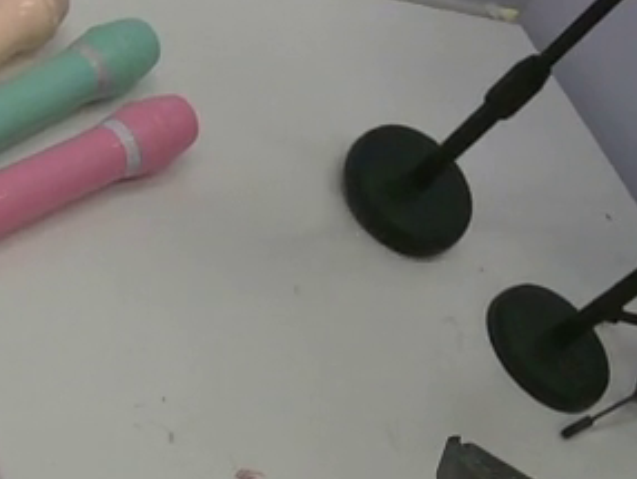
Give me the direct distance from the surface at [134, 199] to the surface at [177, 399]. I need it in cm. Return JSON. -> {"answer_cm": 14.6}
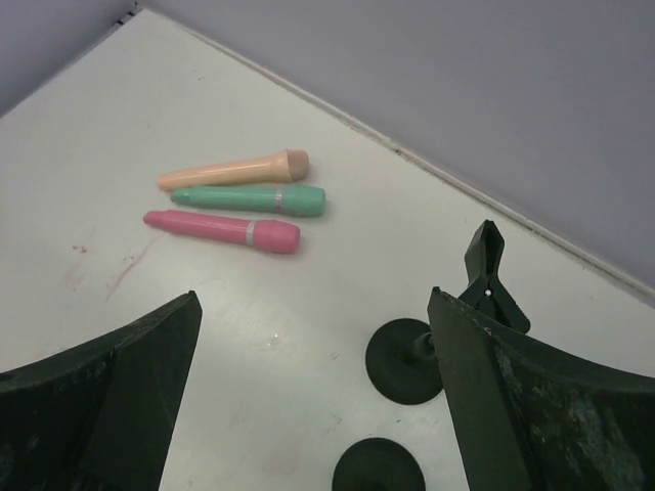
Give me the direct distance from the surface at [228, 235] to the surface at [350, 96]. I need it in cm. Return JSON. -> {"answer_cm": 30.2}
